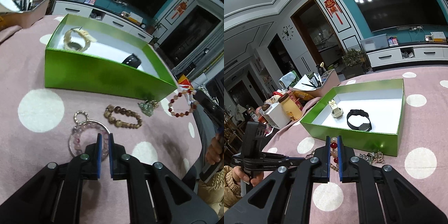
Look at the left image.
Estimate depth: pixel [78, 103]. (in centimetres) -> Looks like 16.0 centimetres.
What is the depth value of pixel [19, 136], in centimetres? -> 9.3 centimetres.
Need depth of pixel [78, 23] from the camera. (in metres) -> Roughly 0.199 metres from the viewpoint.
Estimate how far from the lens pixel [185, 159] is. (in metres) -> About 0.244 metres from the camera.
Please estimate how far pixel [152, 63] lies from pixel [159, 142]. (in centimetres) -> That's roughly 22.8 centimetres.
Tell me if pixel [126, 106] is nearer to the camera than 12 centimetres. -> no
